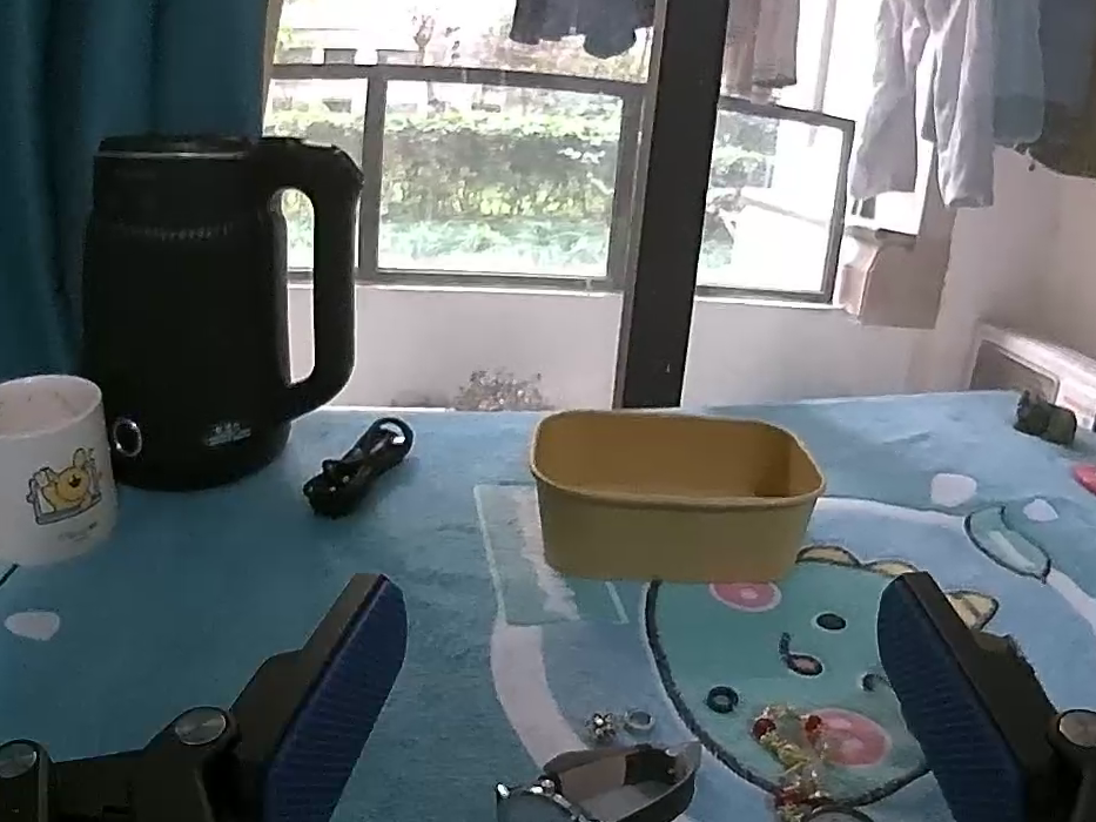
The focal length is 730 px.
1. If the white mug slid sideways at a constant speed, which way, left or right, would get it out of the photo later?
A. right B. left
A
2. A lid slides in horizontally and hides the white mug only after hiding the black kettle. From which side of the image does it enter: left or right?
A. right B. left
A
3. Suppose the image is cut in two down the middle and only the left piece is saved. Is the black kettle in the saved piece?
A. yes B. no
A
